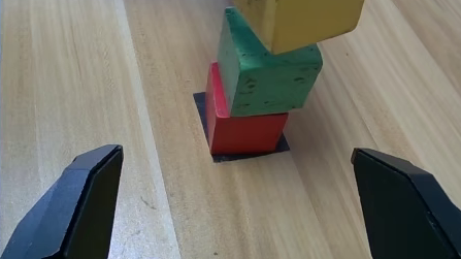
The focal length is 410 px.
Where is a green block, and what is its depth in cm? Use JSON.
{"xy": [263, 82], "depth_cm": 18.4}
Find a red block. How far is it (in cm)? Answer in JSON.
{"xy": [256, 133], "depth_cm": 22.3}
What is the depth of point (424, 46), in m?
0.301
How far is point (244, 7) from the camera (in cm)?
17.6
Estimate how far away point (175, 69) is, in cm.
27.1
